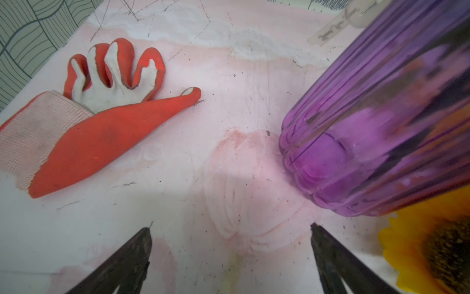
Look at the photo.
In a straight line, how far is the small sunflower from the fingertips?
Options: 13.7 centimetres | 36.5 centimetres | 22.3 centimetres
=> 13.7 centimetres
